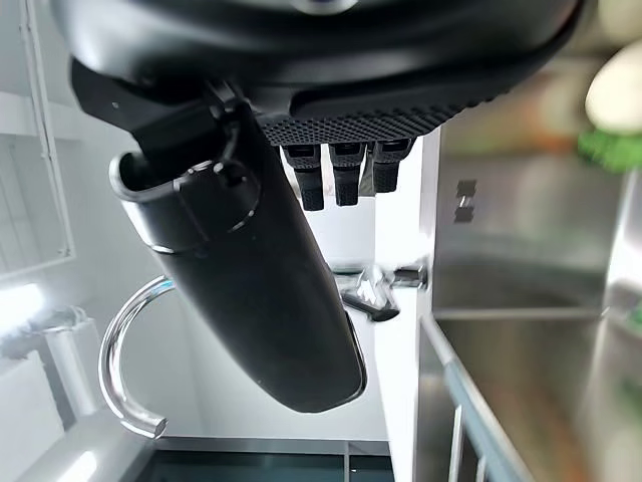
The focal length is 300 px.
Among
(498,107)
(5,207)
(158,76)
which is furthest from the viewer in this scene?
(5,207)

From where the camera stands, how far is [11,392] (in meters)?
1.610

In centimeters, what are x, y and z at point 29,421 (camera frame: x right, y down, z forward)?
(-167.0, 99.0, 169.4)

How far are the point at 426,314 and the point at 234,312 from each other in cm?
36.8

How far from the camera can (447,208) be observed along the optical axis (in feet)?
1.141

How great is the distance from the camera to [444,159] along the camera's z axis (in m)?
0.336

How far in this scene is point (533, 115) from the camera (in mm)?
314

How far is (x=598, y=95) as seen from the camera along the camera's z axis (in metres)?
0.277

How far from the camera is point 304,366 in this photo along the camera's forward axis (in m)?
0.080

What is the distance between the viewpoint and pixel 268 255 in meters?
0.060

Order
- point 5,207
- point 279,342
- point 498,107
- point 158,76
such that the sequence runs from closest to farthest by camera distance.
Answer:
point 158,76 → point 279,342 → point 498,107 → point 5,207

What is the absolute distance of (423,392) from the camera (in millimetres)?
454

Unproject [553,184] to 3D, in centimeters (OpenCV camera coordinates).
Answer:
(24.8, -6.9, 32.6)

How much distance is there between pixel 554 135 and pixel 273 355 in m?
0.377

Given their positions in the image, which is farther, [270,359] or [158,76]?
[270,359]

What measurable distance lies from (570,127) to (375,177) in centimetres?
27.2

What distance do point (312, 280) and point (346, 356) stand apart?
1.26 inches

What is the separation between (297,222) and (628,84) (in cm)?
35.0

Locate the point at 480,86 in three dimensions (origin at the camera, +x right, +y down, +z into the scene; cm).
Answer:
(2.8, -2.8, 5.3)

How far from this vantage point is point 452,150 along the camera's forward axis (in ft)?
1.091

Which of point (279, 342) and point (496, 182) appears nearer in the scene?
point (279, 342)

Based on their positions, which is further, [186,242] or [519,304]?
[519,304]

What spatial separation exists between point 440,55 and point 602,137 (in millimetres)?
366
